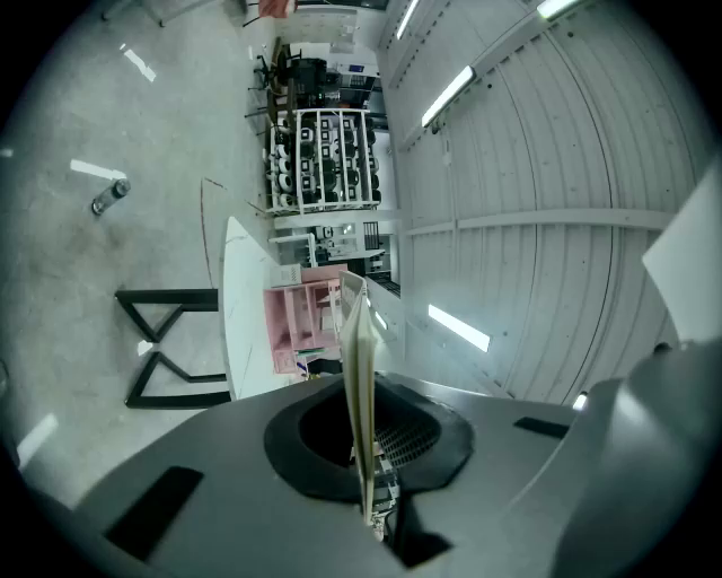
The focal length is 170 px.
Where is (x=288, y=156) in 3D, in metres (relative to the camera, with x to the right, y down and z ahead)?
(-1.375, -2.451, 2.516)

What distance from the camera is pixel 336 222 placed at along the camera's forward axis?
3258mm

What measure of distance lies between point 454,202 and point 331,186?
2.109 metres

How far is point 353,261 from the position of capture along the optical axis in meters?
5.207

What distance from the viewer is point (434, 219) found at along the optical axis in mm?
2786

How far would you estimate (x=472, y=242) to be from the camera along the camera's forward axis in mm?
2070

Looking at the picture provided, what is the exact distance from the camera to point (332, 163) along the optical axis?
9.009ft

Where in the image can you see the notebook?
(359, 384)

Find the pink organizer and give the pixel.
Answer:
(304, 321)

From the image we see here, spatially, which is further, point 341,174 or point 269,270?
point 341,174

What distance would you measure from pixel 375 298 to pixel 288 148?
4626 mm

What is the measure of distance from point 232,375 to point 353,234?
4.867 metres

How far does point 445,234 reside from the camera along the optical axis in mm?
2594

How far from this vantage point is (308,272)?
0.697m

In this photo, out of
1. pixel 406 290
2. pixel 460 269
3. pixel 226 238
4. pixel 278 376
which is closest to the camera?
pixel 226 238

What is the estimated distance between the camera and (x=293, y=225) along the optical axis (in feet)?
10.103

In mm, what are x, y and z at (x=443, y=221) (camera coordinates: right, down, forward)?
(1334, -1122, 2559)

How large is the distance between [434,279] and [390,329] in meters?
2.595

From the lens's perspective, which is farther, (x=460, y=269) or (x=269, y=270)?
(x=460, y=269)
